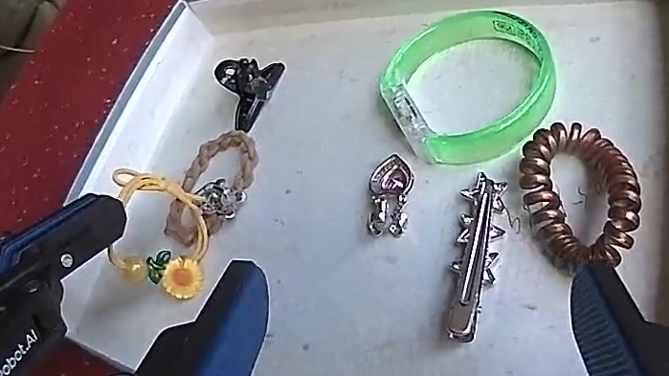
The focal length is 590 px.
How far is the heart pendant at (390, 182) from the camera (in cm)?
24.3
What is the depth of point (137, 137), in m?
0.308
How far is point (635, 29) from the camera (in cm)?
24.3
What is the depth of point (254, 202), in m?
0.262
